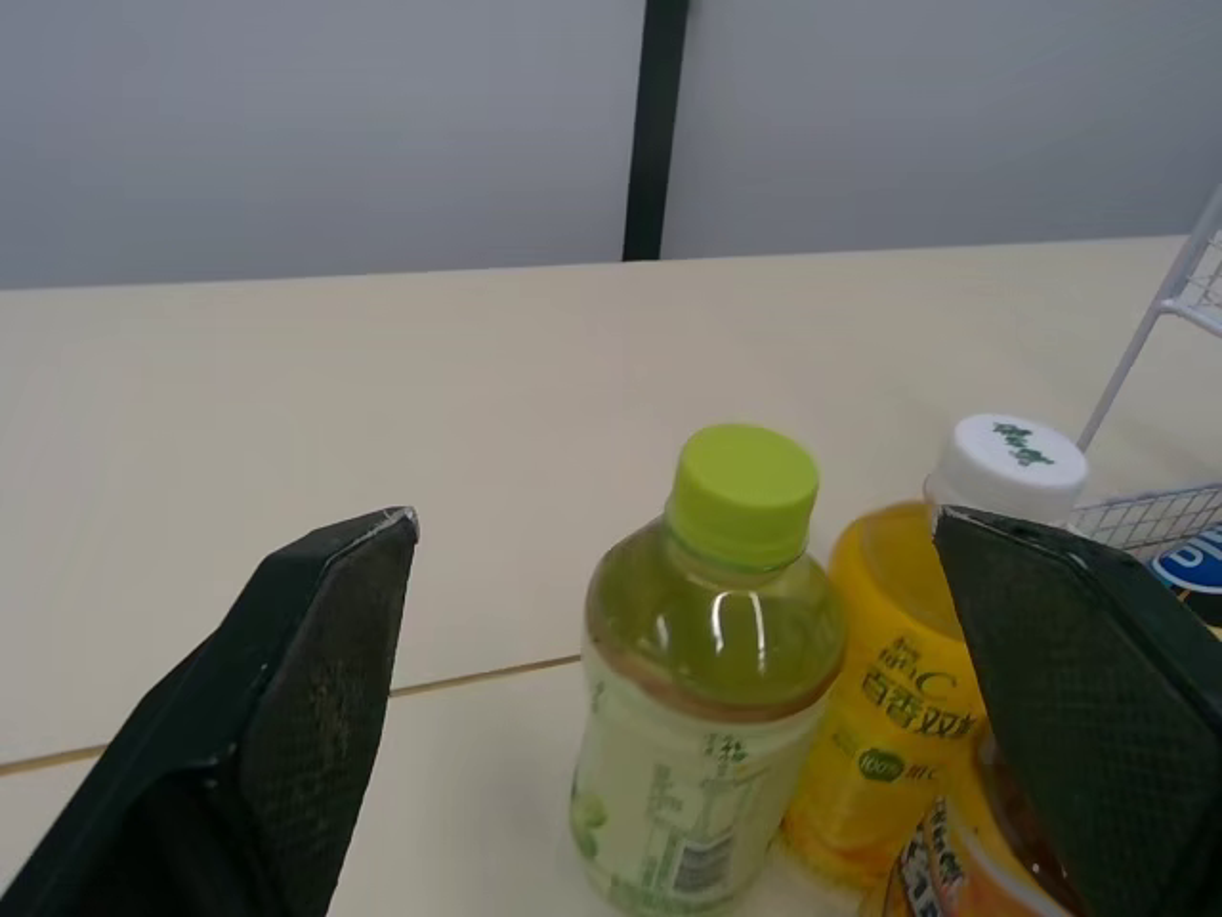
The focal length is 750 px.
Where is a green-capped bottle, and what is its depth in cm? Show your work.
Location: (713, 669)
Edges: (586, 662), (835, 682)
Size in pixels = √((835 - 586)² + (682 - 662)²) = 250 px
Actual size ≈ 5.7 cm
Distance from the camera = focal length × actual size / size in pixels = 750 × 5.7 / 250 = 17.1 cm
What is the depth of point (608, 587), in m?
0.175
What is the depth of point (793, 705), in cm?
16.4
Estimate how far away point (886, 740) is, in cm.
18.7
